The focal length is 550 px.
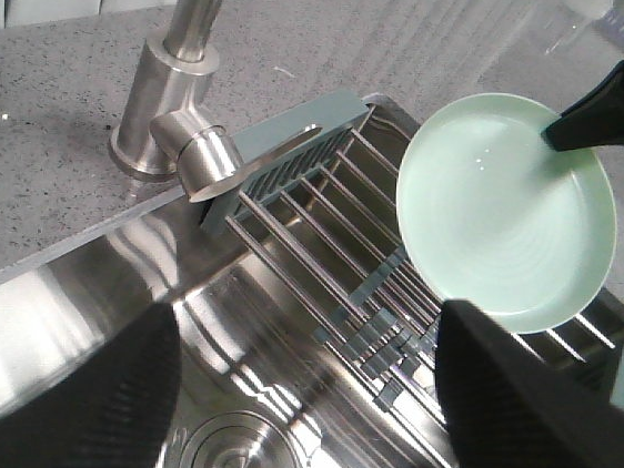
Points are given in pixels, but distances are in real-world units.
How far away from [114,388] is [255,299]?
0.468 metres

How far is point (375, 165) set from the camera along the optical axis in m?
0.566

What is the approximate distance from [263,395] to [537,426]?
480mm

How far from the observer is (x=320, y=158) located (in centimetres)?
54.1

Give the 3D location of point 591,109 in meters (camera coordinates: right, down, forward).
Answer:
(0.198, -0.089, 0.387)

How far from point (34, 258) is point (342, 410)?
0.349 m

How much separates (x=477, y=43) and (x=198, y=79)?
607 millimetres

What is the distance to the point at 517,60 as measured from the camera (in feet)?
2.714

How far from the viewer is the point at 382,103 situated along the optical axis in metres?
0.590

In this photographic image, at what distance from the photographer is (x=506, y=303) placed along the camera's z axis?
423 millimetres

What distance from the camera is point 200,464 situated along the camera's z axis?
462 millimetres

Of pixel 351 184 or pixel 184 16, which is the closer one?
pixel 184 16

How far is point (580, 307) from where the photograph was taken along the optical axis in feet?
1.355

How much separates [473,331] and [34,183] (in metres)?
0.302

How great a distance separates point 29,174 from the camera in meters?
0.330

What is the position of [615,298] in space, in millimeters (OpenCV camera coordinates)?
(296, 63, 544)

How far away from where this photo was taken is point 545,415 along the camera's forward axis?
0.076m

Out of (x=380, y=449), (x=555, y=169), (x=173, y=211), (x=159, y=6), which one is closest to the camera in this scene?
(x=173, y=211)

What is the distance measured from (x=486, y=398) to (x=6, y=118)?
35.4 cm

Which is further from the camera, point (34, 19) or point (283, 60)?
point (283, 60)

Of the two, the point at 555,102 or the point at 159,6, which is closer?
the point at 159,6

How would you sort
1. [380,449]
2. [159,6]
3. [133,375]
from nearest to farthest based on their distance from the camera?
[133,375] → [159,6] → [380,449]

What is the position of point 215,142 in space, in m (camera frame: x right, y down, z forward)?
(-0.058, -0.056, 0.331)
